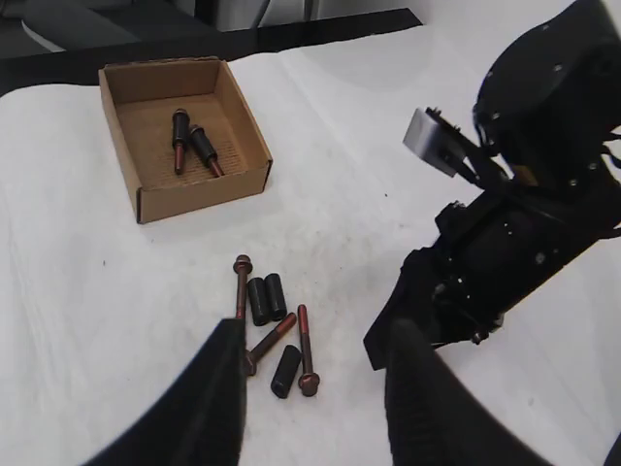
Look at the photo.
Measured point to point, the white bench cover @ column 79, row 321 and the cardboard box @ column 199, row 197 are 133 millimetres apart.
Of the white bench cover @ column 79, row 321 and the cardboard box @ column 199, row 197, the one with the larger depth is the cardboard box.
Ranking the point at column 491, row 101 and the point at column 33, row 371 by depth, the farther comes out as the point at column 33, row 371.
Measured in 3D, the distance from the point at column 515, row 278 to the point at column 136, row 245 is 289 millimetres.
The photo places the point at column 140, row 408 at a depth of 332 millimetres.
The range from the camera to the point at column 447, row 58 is 691 millimetres.
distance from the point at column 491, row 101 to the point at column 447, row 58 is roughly 470 millimetres
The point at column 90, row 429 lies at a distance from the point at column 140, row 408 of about 32 millimetres.
